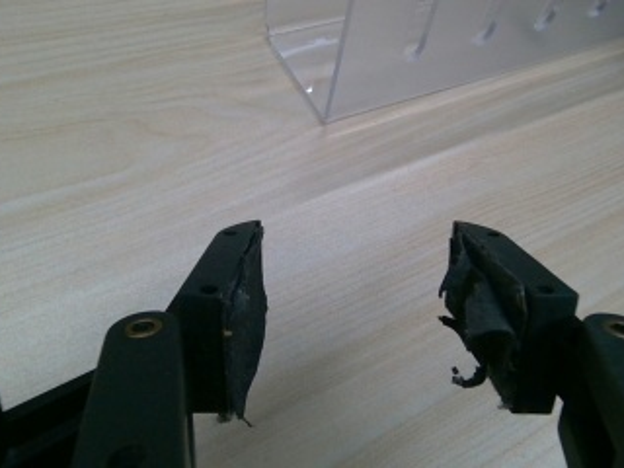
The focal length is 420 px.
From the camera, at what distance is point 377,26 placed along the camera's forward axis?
0.154 meters

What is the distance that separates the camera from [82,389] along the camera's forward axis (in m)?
0.066

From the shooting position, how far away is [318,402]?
0.444 ft

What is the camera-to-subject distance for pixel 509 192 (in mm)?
188

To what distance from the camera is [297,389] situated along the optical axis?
0.137m

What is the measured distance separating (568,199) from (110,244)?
19.5cm

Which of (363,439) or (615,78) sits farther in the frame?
(615,78)

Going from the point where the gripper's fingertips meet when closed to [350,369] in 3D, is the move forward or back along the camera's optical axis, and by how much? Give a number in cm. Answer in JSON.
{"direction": "forward", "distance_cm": 2.8}

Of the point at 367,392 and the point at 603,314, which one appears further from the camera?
the point at 367,392

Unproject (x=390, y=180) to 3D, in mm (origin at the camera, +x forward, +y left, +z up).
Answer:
(183, -34, 23)

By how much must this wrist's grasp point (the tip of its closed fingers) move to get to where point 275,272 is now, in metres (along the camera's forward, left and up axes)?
(0.042, 0.025, -0.006)

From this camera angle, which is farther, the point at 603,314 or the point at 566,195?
the point at 566,195

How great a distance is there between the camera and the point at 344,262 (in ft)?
0.528

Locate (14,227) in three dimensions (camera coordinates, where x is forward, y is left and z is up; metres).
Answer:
(0.152, 0.105, 0.002)

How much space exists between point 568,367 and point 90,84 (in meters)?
0.205

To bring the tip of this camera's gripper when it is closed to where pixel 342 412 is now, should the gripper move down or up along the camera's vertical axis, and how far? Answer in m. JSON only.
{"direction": "down", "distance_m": 0.049}

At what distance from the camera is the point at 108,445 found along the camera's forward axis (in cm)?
4.8

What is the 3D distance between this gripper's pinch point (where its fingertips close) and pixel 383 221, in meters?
0.062

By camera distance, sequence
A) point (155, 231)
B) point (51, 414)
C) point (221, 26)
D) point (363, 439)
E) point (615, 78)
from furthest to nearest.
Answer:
point (615, 78)
point (221, 26)
point (155, 231)
point (363, 439)
point (51, 414)

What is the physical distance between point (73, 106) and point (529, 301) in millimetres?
189

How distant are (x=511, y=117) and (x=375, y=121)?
73mm

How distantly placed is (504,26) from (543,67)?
65mm

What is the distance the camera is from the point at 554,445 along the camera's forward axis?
137 mm

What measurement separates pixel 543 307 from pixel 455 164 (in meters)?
0.131

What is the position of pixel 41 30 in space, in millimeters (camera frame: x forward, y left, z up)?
(202, 127, 96)

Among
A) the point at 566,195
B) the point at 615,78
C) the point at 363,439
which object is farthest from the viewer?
the point at 615,78

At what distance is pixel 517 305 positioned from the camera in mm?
75
